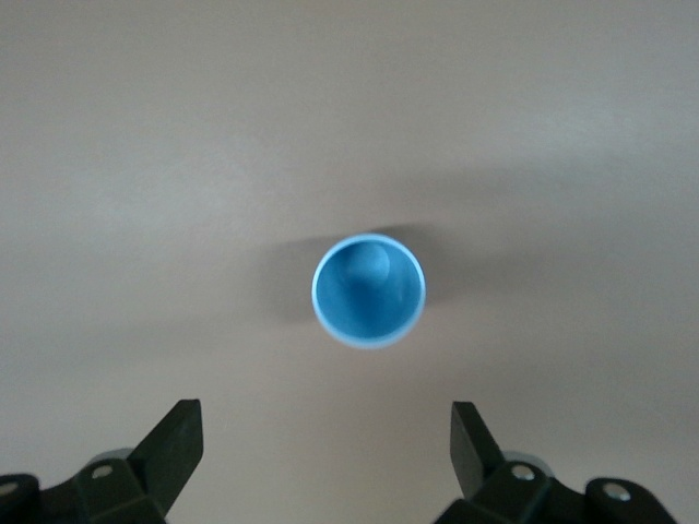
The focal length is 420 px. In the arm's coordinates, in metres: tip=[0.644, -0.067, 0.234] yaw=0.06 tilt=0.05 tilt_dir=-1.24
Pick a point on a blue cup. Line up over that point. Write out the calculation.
Blue cup: pixel (367, 292)
Where the gripper would land: (335, 332)
Gap right in the picture ≈ 0.027 m
Gap up in the picture ≈ 0.008 m
Picture right, in the arm's axes = (cos(yaw), sin(yaw)) = (cos(0.06), sin(0.06)) = (0.998, 0.060)
Picture up, in the arm's axes = (-sin(yaw), cos(yaw)) = (-0.060, 0.998)
Move = gap right × picture right + gap up × picture up = 0.027 × (0.998, 0.060) + 0.008 × (-0.060, 0.998) = (0.026, 0.010) m
Target = tip + move = (0.644, -0.067) + (0.026, 0.010) = (0.670, -0.057) m
Distance to move = √(0.026² + 0.010²) = 0.028 m
Already lined up (within 0.02 m)? 0.028 ≥ 0.02, so no
